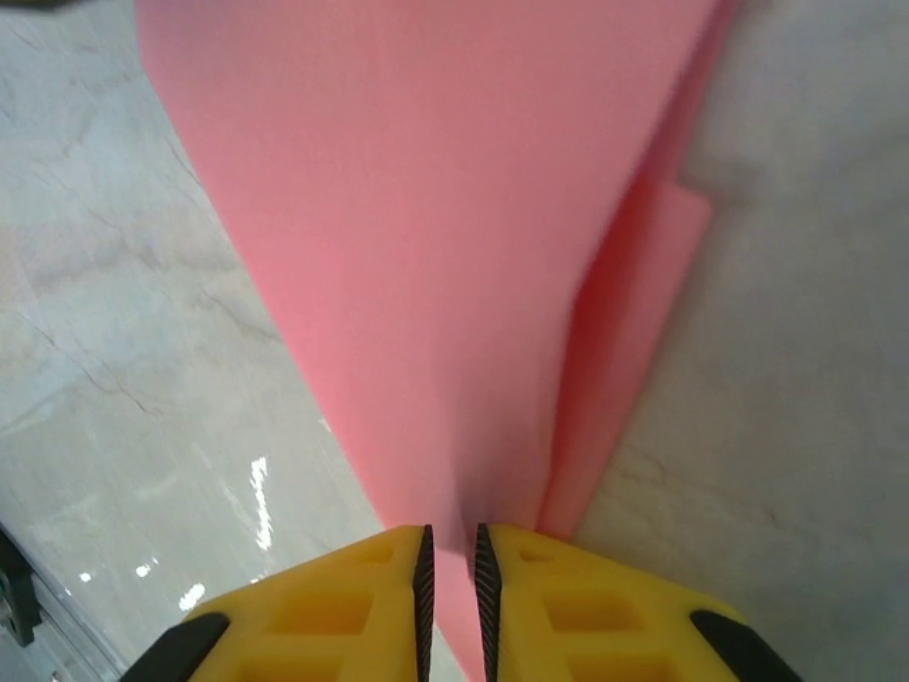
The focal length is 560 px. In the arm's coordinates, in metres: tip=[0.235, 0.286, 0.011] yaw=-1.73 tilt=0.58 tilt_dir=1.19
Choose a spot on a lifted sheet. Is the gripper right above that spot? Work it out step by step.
Lifted sheet: at (428, 256)
Spot straight below the gripper: (467, 542)
Offset right in the image ~ -0.007 m
Offset up in the image ~ 0.049 m
Image right, in the arm's axes = (cos(yaw), sin(yaw)) = (cos(-1.73), sin(-1.73)) = (-0.159, -0.987)
Image up, in the arm's axes = (-sin(yaw), cos(yaw)) = (0.987, -0.159)
Move = offset right * image right + offset up * image up = -0.007 * (-0.159, -0.987) + 0.049 * (0.987, -0.159) = (0.049, -0.001) m
Target = tip + move = (0.235, 0.286) + (0.049, -0.001) = (0.284, 0.285) m
Length of the move = sqrt(0.049**2 + (-0.001)**2) = 0.049 m
Lined up (within 0.02 m)? 0.049 >= 0.02, so no
